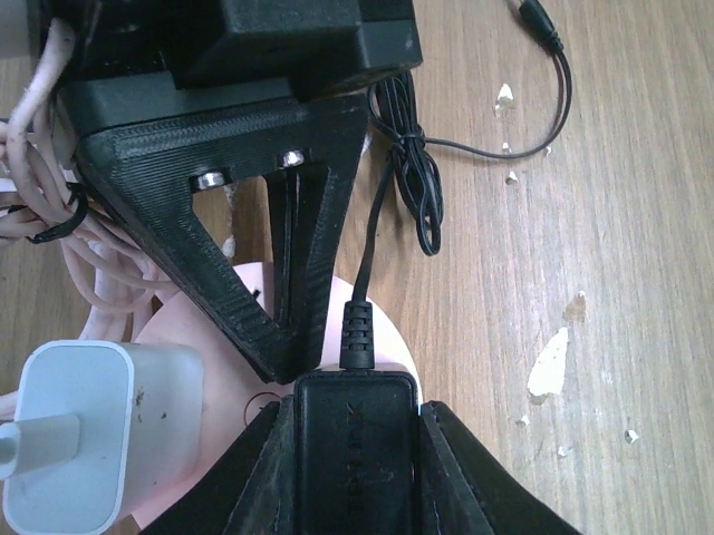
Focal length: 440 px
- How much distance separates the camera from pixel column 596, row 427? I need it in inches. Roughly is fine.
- Approximately 7 in.
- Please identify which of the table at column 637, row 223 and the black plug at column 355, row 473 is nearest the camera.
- Should be the black plug.
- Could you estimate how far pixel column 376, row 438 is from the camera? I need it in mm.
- That's 89 mm.
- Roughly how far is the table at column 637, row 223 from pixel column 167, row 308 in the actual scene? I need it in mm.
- They're about 186 mm apart.
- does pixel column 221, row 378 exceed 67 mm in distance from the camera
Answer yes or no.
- Yes
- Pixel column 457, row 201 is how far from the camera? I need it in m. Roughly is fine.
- It's about 0.18 m away.
